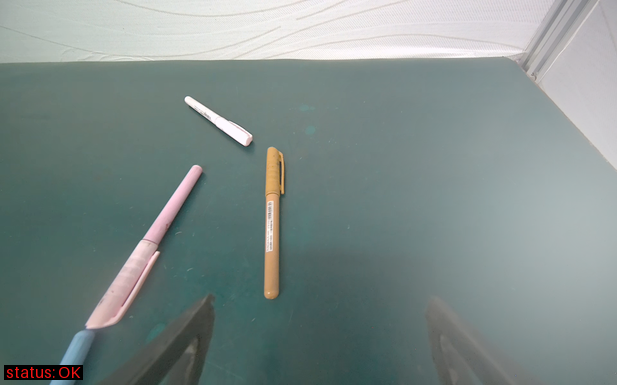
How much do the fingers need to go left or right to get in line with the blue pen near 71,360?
Approximately 6.0 inches to the left.

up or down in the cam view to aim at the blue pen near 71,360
Down, in its own frame.

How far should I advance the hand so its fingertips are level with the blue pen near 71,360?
Estimated 0.6 inches.

